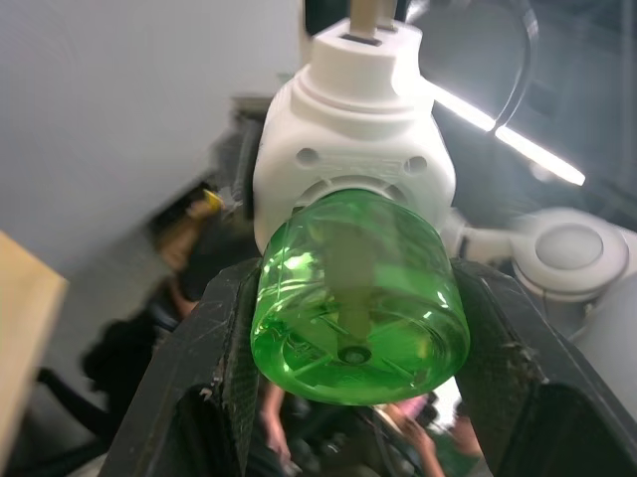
Can I get the width of the green bottle at x=359, y=325 (m)? Round it. Reply in plain English.
From the image, the width of the green bottle at x=359, y=325 is estimated at 0.04 m.
